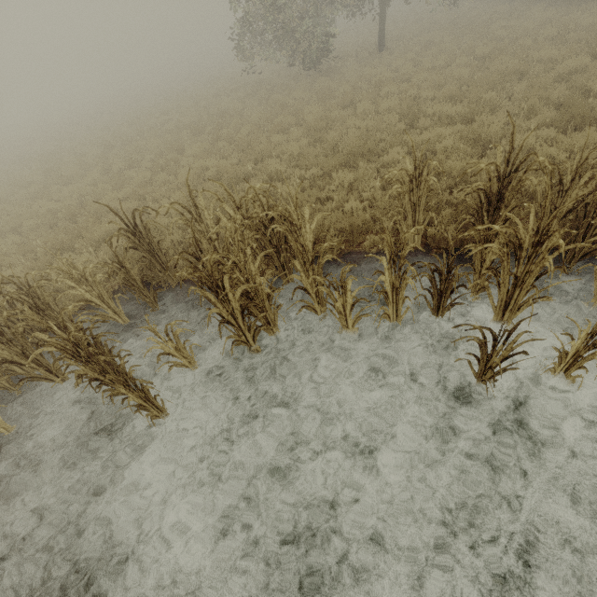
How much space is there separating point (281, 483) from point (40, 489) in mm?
3312

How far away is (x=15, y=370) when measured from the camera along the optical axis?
496 cm

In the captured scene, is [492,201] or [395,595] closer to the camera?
[395,595]

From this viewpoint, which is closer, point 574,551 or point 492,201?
point 574,551

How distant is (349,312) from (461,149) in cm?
502

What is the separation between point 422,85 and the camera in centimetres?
1047

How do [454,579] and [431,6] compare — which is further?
[431,6]

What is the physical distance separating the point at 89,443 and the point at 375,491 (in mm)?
3982

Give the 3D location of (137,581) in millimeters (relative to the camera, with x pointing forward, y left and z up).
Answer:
(3090, 1666, -2931)

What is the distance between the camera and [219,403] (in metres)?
4.30

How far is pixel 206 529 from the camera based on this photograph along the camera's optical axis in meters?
3.29

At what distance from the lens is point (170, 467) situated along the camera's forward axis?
382 cm

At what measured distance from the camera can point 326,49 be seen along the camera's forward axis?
16.1 metres

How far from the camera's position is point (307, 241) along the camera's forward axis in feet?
14.6

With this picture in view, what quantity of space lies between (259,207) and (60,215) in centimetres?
926

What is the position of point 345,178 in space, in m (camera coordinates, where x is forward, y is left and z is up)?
(6.89, -1.09, 2.77)

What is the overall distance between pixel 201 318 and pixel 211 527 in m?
3.23

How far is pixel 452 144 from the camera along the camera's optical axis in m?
6.79

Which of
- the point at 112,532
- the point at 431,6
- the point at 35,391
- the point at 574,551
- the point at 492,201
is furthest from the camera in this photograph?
the point at 431,6

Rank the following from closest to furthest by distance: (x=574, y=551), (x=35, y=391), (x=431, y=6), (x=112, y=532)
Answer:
1. (x=574, y=551)
2. (x=112, y=532)
3. (x=35, y=391)
4. (x=431, y=6)

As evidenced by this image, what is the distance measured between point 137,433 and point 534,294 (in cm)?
550

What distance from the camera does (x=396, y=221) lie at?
5.39 metres
